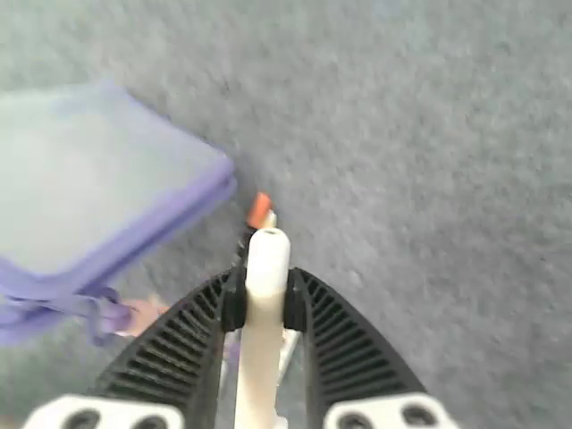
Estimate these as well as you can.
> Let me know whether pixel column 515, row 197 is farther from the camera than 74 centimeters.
no
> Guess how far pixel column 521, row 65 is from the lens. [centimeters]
Estimated at 33.7 centimeters.
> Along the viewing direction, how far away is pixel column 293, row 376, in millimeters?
282 millimeters.
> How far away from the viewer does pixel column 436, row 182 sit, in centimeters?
Looks like 31.5 centimeters.
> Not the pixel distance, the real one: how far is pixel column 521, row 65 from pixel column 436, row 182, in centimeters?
I get 12.9 centimeters.
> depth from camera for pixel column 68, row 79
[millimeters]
About 334 millimeters.
